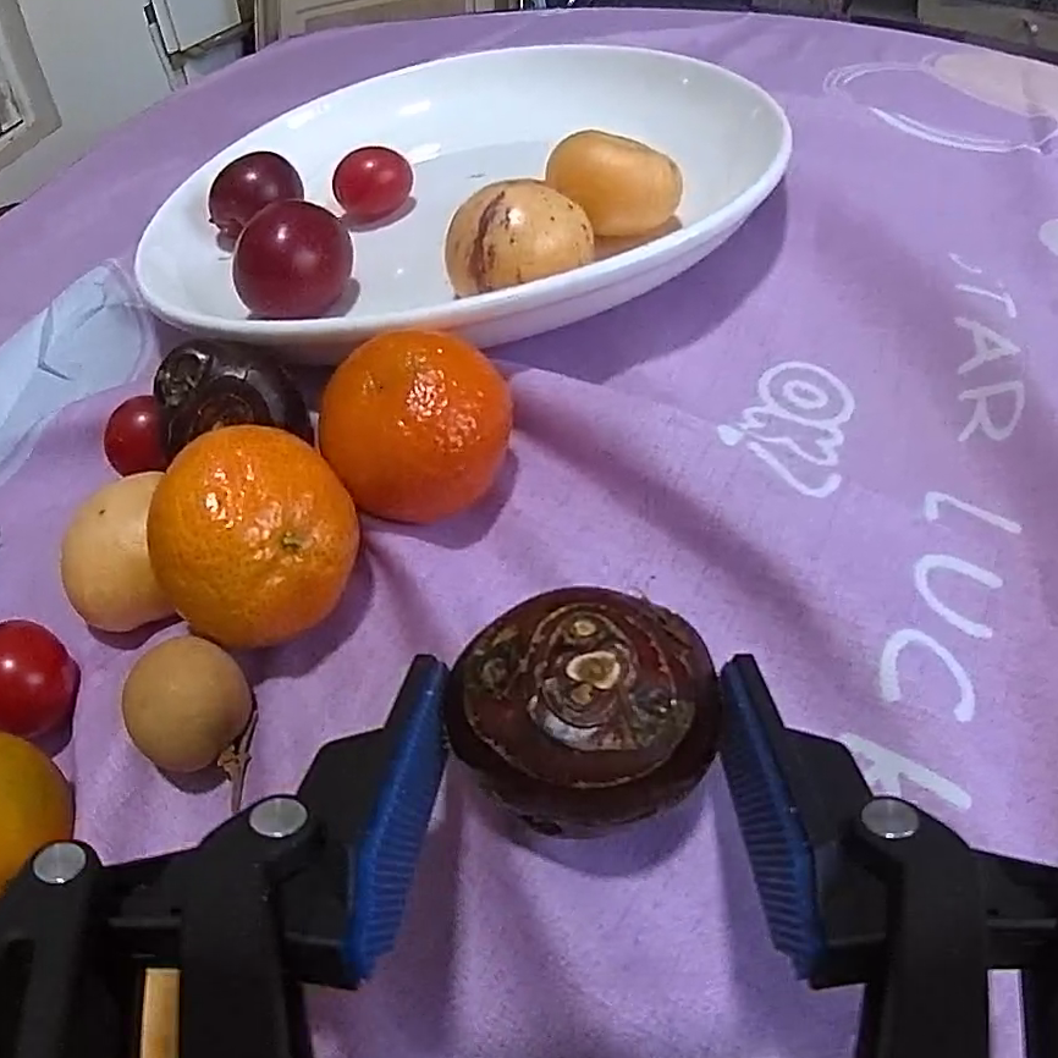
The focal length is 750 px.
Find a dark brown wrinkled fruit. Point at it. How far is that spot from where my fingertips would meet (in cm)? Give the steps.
Where the fingertips would meet: at (588, 696), depth ≈ 12.9 cm
Dark brown wrinkled fruit: at (582, 709), depth ≈ 10.4 cm
Ahead = object depth - fingertip depth = 10.4 - 12.9 = -2.5 cm
Right of the fingertips ≈ -0.1 cm
Down from the fingertips ≈ -0.5 cm
Distance = √(ahead² + right² + down²) = √((-2.5)² + (-0.1)² + (-0.5)²) = 2.6 cm
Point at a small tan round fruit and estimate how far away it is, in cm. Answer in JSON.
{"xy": [188, 698], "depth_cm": 13.3}
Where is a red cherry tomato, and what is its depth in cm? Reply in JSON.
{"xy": [372, 178], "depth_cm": 26.9}
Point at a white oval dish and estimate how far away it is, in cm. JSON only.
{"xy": [480, 119], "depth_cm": 34.2}
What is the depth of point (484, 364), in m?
0.172
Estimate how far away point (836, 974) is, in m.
0.061
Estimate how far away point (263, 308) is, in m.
0.223
